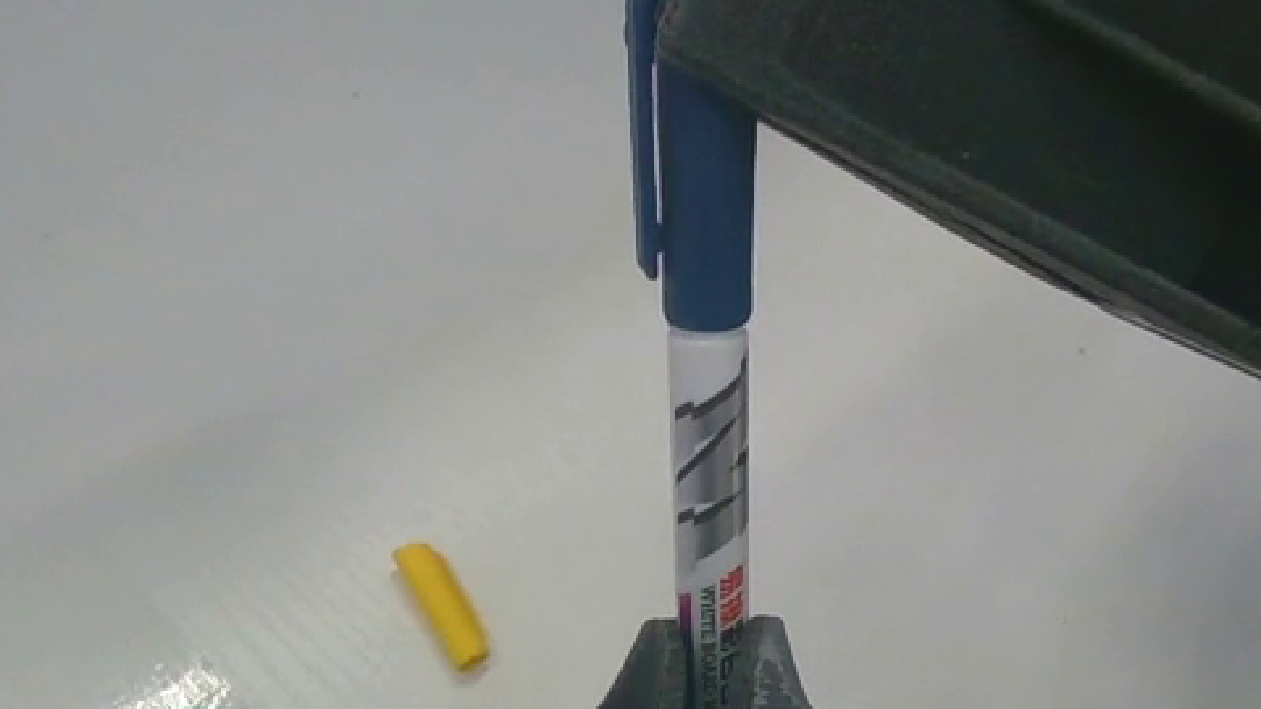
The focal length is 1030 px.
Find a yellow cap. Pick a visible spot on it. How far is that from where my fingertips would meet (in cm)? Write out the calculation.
Where the fingertips would meet: pixel (718, 640), depth ~ 14.8 cm
Yellow cap: pixel (426, 571), depth ~ 30.8 cm
Forward = object depth - fingertip depth = 30.8 - 14.8 = 16.0 cm
Right of the fingertips ~ -9.7 cm
Down from the fingertips ~ 0.6 cm
Total distance = sqrt(forward**2 + right**2 + down**2) = sqrt(16.0**2 + (-9.7)**2 + 0.6**2) = 18.7 cm
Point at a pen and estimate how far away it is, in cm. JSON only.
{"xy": [694, 137], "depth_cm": 11.1}
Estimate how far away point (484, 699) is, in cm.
30.4
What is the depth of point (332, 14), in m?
0.43
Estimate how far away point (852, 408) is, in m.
0.42
